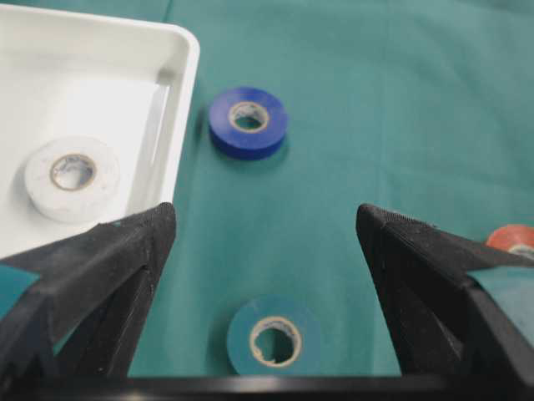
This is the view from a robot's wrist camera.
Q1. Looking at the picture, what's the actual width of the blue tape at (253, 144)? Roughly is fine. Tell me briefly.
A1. Roughly 0.07 metres.

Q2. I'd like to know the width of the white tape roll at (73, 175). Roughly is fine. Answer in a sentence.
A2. I'd estimate 0.07 metres.

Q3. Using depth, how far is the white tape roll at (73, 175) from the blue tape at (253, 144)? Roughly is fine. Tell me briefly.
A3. About 0.16 metres, straight-line.

